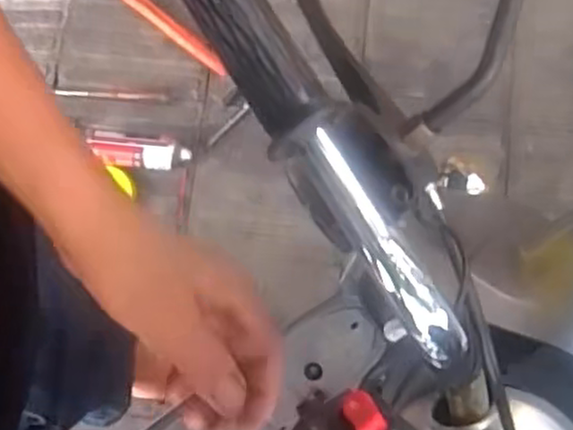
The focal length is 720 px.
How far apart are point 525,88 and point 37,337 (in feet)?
3.639

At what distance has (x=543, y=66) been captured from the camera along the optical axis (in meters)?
1.342

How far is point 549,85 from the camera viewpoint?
1344 millimetres

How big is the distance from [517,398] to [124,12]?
3.975ft

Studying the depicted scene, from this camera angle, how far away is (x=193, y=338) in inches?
14.46

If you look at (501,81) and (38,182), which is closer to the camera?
(38,182)

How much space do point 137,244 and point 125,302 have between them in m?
0.029

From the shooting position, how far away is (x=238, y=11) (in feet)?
4.559

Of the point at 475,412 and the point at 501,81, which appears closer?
the point at 475,412

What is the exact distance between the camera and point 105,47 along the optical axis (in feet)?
4.634

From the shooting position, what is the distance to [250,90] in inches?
53.36

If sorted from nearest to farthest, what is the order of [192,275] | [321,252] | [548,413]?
[192,275] < [548,413] < [321,252]

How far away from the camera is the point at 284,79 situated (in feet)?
4.467

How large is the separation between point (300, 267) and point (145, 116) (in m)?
0.408

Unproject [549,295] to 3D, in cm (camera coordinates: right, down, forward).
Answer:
(18.0, 5.5, 48.1)

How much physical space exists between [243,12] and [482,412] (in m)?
1.124

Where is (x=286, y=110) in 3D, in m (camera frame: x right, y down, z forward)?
(0.003, -0.195, 1.340)

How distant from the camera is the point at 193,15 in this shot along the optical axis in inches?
55.07

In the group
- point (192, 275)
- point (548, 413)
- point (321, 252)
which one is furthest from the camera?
point (321, 252)

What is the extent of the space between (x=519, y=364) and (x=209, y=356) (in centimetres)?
19.0

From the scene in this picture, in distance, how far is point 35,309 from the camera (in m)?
0.514

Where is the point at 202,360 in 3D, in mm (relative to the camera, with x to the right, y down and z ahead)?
(-41, 72, 367)
